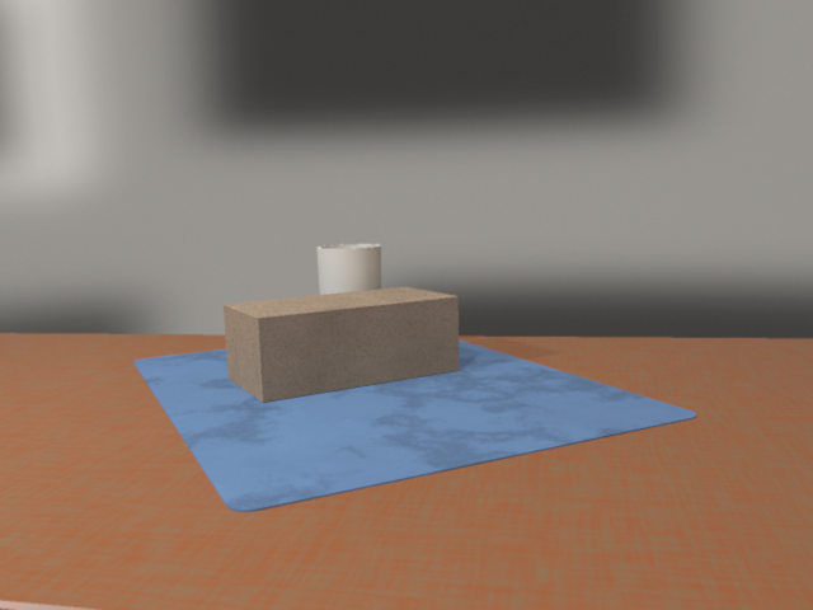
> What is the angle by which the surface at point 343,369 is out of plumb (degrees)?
Roughly 0 degrees
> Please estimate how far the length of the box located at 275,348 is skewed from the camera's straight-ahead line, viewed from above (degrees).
Roughly 61 degrees
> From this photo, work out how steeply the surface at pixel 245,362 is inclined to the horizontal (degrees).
Roughly 90 degrees
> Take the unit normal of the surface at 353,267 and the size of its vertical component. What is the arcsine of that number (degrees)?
Roughly 1 degree
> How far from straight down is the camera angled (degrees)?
Roughly 82 degrees
